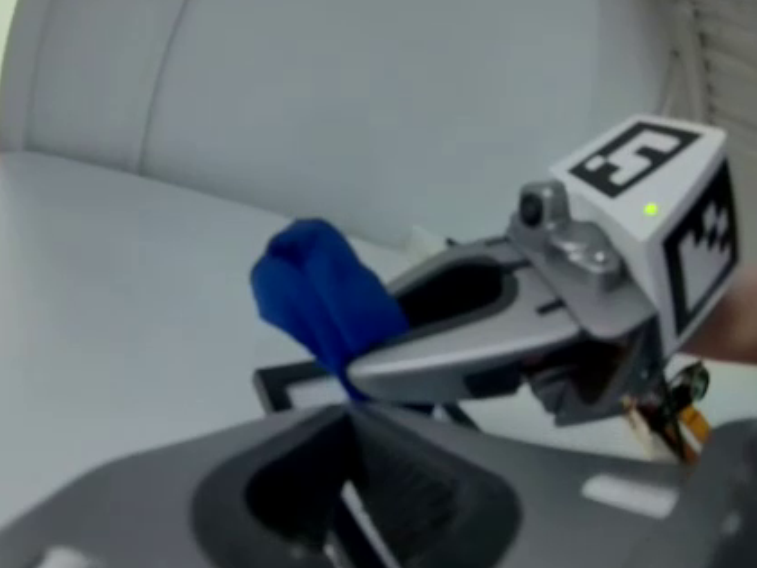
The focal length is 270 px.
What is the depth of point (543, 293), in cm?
10.6
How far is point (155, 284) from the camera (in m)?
0.223
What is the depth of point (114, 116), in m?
0.400
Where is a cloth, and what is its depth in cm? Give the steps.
Location: (323, 293)
Endpoints: (267, 245), (378, 345)
Size in pixels = sqrt((378 - 267)**2 + (345 - 245)**2) = 149 px
True size ~ 6.9 cm
Distance = focal length * true size / size in pixels = 270 * 6.9 / 149 = 12.5 cm
